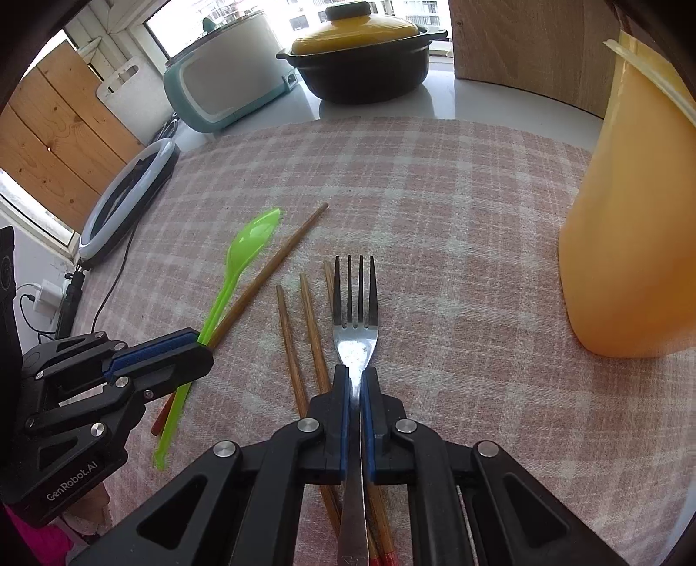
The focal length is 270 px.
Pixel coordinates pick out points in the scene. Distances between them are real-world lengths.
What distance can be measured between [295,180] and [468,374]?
18.2 centimetres

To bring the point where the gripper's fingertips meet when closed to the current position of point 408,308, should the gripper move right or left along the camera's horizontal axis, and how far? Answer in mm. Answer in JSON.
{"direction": "right", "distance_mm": 29}

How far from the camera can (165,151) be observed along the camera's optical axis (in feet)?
0.872

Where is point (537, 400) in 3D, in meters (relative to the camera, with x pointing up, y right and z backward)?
(-0.048, 0.091, -0.101)

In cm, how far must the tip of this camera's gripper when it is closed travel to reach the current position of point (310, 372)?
2.3

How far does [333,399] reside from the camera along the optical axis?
9.4 cm

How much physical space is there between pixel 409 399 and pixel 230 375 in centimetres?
10.4

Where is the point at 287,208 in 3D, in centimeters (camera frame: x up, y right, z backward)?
(6.8, -4.6, -18.4)

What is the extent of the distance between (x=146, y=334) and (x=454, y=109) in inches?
13.53

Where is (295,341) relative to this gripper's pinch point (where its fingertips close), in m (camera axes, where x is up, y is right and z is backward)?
(0.015, -0.031, -0.014)

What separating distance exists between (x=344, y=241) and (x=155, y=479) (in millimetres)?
227

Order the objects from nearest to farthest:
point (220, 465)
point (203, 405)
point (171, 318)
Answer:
point (220, 465) < point (203, 405) < point (171, 318)

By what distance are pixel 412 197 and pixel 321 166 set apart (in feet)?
0.267

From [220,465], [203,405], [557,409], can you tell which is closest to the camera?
[220,465]

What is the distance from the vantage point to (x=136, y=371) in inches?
3.41

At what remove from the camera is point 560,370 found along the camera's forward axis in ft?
0.337

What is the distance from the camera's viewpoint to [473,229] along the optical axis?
0.143m

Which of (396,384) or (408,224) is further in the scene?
(408,224)

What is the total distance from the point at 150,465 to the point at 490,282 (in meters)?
0.267

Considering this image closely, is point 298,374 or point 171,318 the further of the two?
point 171,318

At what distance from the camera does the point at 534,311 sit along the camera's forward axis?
117 mm

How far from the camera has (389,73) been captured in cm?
18.7

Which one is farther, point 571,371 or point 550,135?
point 550,135

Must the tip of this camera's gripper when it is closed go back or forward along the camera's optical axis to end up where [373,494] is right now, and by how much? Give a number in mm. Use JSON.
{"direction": "back", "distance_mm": 27}

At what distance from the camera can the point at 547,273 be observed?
0.121 m

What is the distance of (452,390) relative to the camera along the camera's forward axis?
4.54 inches

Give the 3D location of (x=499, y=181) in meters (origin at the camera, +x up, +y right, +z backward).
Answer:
(0.083, 0.102, -0.150)
